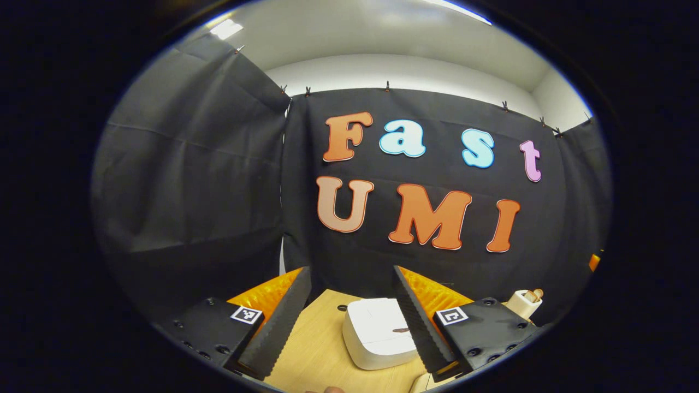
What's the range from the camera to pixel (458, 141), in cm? 69.8 cm
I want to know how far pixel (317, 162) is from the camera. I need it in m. 0.993 m
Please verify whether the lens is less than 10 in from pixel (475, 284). Nope
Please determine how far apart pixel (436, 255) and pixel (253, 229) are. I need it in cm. 91.4 cm
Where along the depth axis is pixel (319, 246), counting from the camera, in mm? 1006 mm
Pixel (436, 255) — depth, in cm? 72.2 cm
